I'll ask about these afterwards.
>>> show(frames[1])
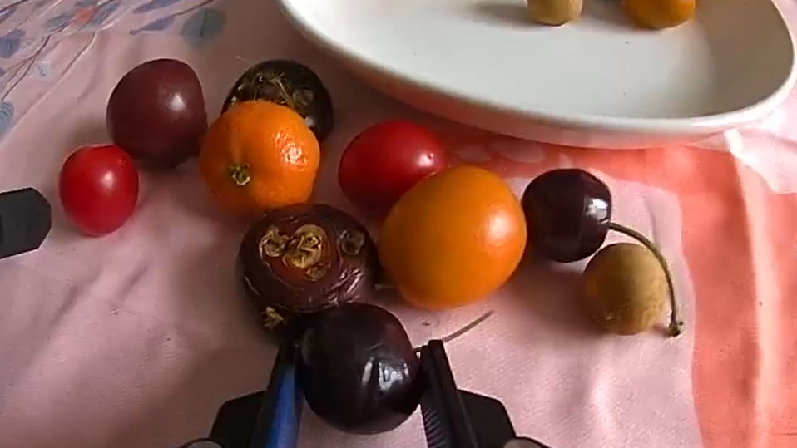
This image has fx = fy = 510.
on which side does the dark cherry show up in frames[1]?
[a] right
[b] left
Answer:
a
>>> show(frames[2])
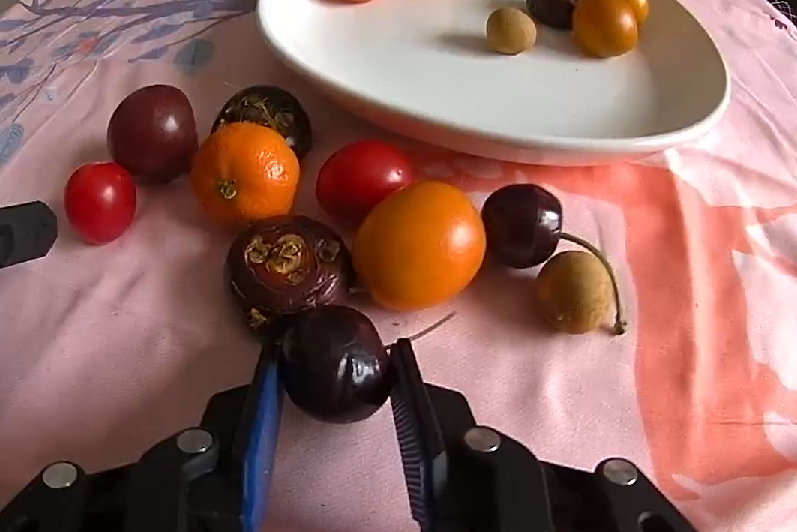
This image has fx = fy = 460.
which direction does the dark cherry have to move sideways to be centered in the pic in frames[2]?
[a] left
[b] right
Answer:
a
